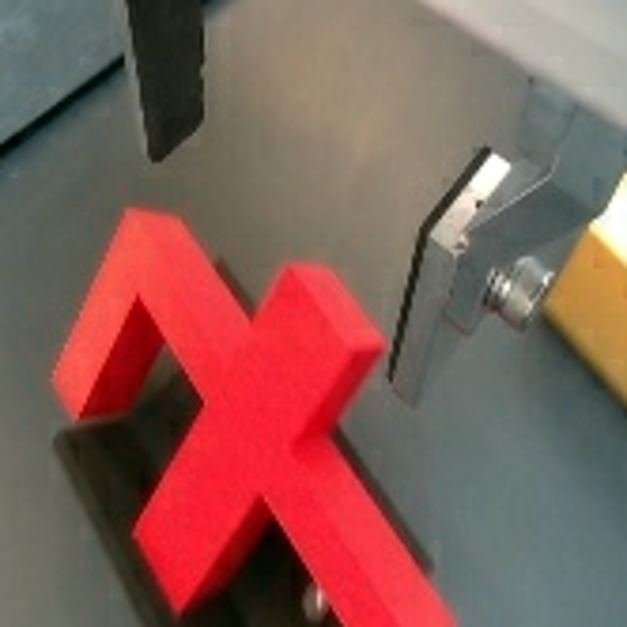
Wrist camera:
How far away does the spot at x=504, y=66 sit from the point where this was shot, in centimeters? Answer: 34.7 cm
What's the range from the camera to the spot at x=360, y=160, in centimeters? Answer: 32.0 cm
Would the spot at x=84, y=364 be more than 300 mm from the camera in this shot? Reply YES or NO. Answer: NO
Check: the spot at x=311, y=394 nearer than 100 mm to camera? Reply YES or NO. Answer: NO
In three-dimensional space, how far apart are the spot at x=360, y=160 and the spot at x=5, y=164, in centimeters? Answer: 19.5 cm
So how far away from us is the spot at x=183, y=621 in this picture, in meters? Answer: 0.205 m
